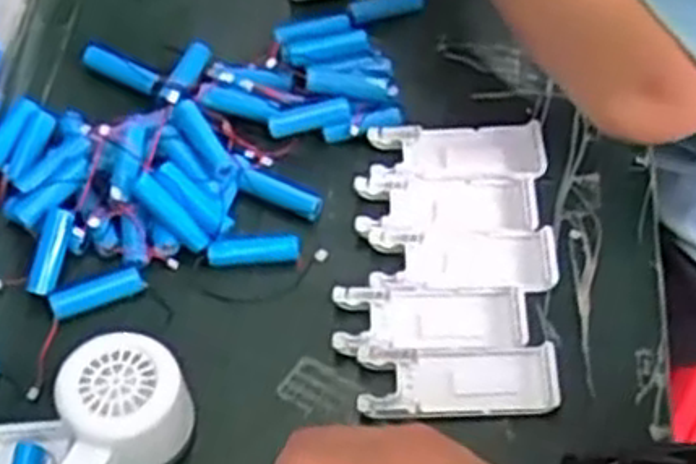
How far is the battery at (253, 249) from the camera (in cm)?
56.4
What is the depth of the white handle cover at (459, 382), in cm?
53.7
